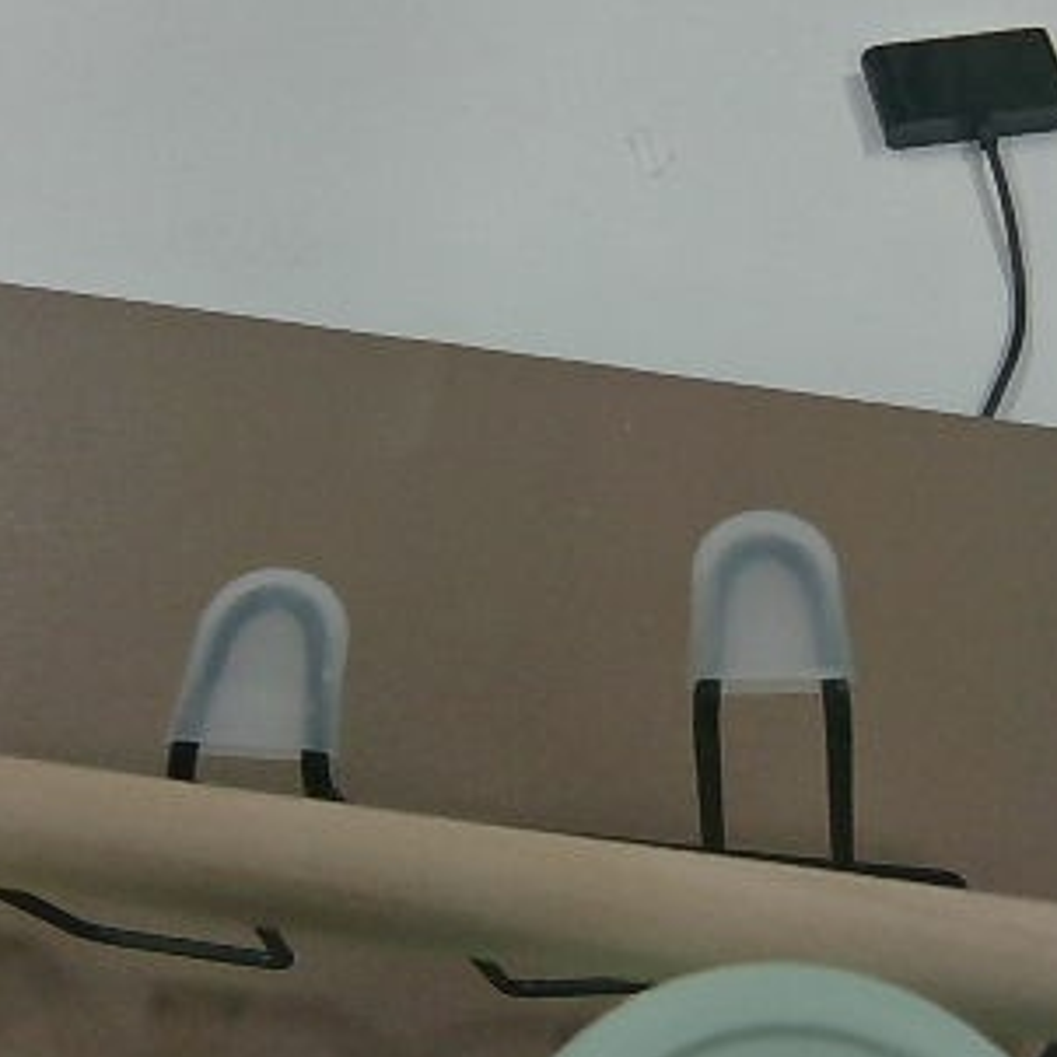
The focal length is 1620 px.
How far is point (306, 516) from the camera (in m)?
0.400
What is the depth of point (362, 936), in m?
0.169
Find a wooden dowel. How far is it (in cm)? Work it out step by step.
Pixel: (467, 887)
Edges: (334, 930), (352, 805)
Size in the image = √((352 - 334)² + (930 - 805)²) = 126 px
Physical size ≈ 1.3 cm
Distance = focal length × physical size / size in the image = 1620 × 1.3 / 126 = 16.7 cm
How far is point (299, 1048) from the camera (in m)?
0.328
